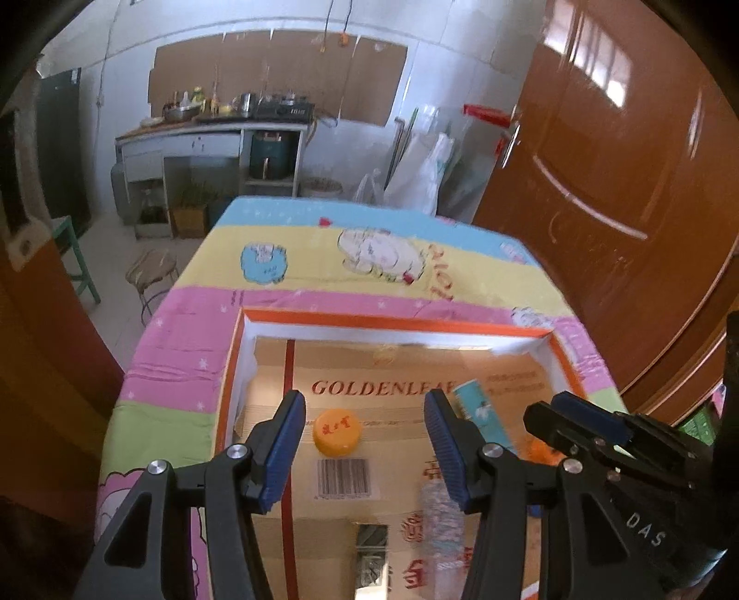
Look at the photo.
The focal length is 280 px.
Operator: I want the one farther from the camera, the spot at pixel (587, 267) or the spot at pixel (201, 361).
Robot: That's the spot at pixel (587, 267).
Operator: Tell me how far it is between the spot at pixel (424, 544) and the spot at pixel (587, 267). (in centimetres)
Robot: Close to 70.4 centimeters.
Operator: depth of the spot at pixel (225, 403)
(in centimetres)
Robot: Estimated at 14.8 centimeters.
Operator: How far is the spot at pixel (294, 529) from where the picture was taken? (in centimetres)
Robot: Looks like 12.5 centimeters.
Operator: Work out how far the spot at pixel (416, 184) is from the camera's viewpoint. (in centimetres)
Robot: 127.9 centimeters or so.
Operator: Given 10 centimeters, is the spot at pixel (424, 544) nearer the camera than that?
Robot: no
